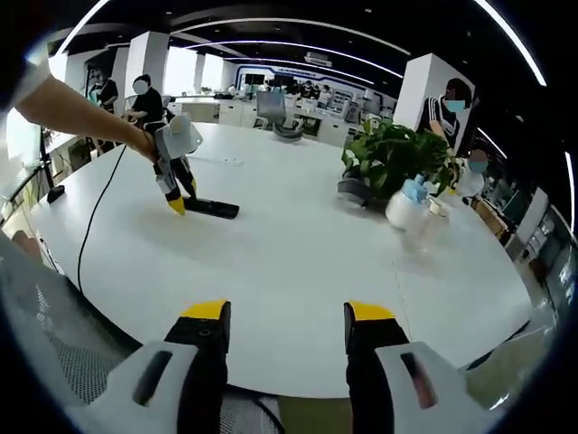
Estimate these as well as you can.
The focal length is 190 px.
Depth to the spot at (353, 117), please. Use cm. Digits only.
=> 272.1
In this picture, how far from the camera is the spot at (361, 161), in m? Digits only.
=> 0.552
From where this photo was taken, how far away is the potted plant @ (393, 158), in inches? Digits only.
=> 17.6
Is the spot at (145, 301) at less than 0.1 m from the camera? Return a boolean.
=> False
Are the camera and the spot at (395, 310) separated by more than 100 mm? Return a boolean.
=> True
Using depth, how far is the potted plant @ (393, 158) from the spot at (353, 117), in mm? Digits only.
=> 2849
